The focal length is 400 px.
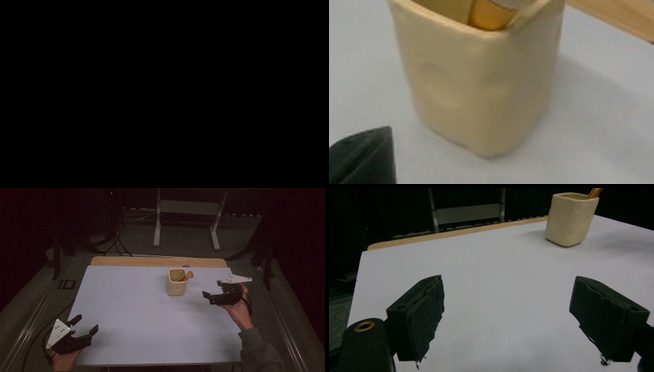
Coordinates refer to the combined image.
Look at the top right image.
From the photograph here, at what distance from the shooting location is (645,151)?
0.283 m

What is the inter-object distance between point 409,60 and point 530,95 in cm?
7.7

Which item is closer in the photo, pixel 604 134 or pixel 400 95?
pixel 604 134

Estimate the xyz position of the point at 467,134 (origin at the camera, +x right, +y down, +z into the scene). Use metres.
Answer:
(-0.015, 0.028, 0.265)

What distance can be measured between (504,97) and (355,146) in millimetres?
153

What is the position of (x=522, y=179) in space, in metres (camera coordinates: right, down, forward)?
(0.022, 0.059, 0.269)

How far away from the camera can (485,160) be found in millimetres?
280

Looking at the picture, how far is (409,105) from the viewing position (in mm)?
317

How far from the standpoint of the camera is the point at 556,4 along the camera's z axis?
234 mm

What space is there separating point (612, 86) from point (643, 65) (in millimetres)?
42

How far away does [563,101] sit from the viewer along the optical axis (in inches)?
12.55

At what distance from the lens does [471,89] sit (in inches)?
8.95

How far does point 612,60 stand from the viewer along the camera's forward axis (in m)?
0.352

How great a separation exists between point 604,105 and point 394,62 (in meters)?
0.178

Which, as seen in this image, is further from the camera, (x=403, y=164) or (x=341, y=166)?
(x=403, y=164)

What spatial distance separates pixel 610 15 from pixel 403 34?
0.879ft

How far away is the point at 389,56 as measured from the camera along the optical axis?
355 mm

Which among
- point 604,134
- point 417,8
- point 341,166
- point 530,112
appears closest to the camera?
point 341,166

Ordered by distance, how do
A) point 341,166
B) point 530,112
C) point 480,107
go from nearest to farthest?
point 341,166, point 480,107, point 530,112

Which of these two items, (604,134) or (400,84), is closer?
(604,134)

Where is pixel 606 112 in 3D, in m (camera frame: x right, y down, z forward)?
(0.090, 0.016, 0.310)

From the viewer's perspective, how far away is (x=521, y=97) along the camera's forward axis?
0.246m

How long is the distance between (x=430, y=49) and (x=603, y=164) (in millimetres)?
143
